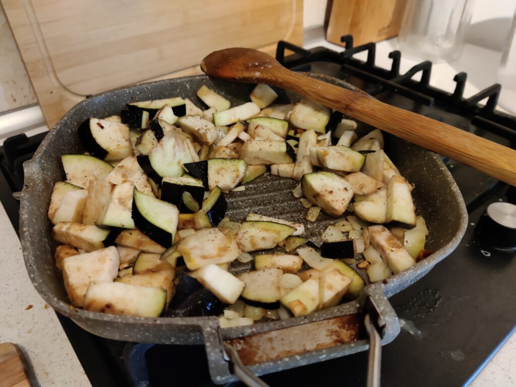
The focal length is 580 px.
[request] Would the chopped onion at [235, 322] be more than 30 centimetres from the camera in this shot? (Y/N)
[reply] Y
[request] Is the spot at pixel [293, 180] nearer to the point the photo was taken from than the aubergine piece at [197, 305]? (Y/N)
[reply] N
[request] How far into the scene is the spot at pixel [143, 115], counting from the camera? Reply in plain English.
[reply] The spot at pixel [143, 115] is at a depth of 52 centimetres.
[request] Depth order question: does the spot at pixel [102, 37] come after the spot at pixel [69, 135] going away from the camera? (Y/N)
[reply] Y
